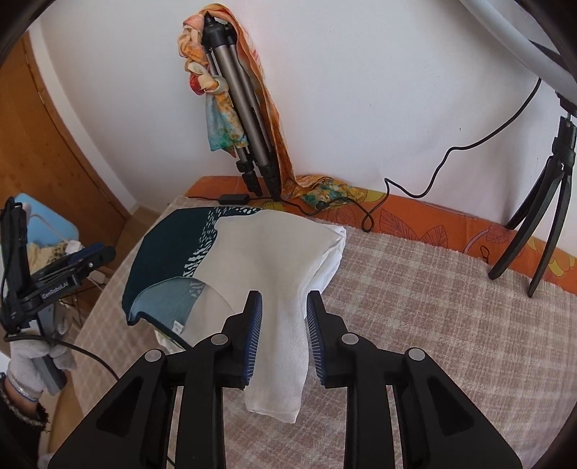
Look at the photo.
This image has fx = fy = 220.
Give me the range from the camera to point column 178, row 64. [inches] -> ~10.8 in
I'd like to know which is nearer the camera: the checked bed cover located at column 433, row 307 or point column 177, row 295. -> the checked bed cover located at column 433, row 307
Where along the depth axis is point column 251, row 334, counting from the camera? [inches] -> ~3.3 in
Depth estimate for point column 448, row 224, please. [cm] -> ~24.7 cm
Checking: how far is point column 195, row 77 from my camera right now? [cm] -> ~21.5 cm
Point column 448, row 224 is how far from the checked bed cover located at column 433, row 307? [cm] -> ~12.8 cm
